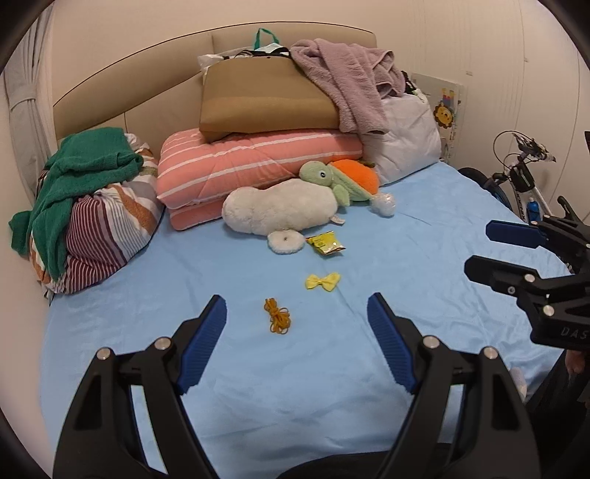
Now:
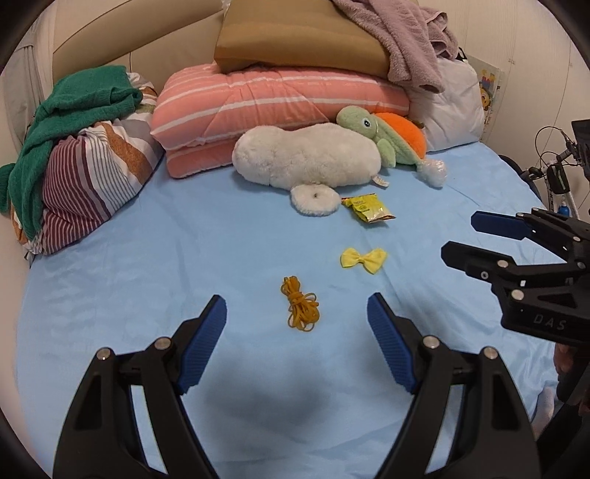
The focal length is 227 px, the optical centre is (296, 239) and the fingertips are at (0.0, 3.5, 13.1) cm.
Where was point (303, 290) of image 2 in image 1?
[279, 306]
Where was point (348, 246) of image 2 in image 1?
[311, 273]
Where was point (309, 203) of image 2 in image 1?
[281, 245]
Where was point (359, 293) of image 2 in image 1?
[319, 305]
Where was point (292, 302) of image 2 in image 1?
[272, 315]
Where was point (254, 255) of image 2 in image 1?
[243, 286]
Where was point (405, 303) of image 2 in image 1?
[356, 310]
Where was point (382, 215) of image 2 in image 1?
[335, 248]
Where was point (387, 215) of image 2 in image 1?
[338, 247]
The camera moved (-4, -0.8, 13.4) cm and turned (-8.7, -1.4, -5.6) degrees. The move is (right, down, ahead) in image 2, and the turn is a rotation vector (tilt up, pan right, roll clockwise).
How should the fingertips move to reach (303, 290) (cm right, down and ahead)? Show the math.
Match in image 1: (279, 306)
Lens distortion: small
Without the rotation = (279, 306) rotated by (8.7, 1.4, 5.6) degrees = (280, 268)
Disparity in x = 280 - 303 = -23 px
Pixels from centre = 280 - 296 = -16 px
Depth = (focal length * move right - pixels from centre * move ahead) / disparity = (227 * (-4) - (-16) * 13.4) / (-23) = (-908 - (-214.4)) / (-23) = -693.6 / (-23) = 30.2 cm
Right of the camera = (x - centre x) * depth / focal length = (303 - 296) * 30.2 / 227 = 0.9 cm
Down from the camera = (y - centre y) * depth / focal length = (290 - 239) * 30.2 / 227 = 6.8 cm
Offset = (right, down, depth) - fingertips = (0.9, 6.8, 30.2) - (0.0, 3.5, 13.1) = (0.9, 3.3, 17.1) cm
If I closed now, would that point be between the fingertips? no
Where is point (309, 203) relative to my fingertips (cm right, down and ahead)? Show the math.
Match in image 1: (281, 245)
Lens distortion: small
Without the rotation = (281, 245) rotated by (8.7, 1.4, 5.6) degrees = (288, 209)
Disparity in x = 288 - 309 = -21 px
Pixels from centre = 288 - 296 = -8 px
Depth = (focal length * move right - pixels from centre * move ahead) / disparity = (227 * (-4) - (-8) * 13.4) / (-21) = (-908 - (-107.2)) / (-21) = -800.8 / (-21) = 38.1 cm
Right of the camera = (x - centre x) * depth / focal length = (309 - 296) * 38.1 / 227 = 2.2 cm
Down from the camera = (y - centre y) * depth / focal length = (203 - 239) * 38.1 / 227 = -6.0 cm
Offset = (right, down, depth) - fingertips = (2.2, -6.0, 38.1) - (0.0, 3.5, 13.1) = (2.2, -9.5, 25.0) cm
If I closed now, would that point be between the fingertips? no
